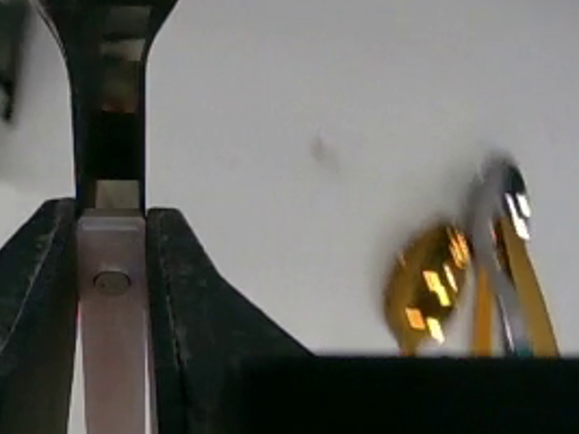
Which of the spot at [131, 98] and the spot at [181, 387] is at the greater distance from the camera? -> the spot at [131, 98]
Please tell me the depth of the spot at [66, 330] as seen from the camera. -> 0.121 m
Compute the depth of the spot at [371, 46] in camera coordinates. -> 0.484 m
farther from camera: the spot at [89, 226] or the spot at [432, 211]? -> the spot at [432, 211]
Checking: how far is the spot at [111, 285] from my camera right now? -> 0.130 m
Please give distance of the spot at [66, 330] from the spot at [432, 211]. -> 0.376 m
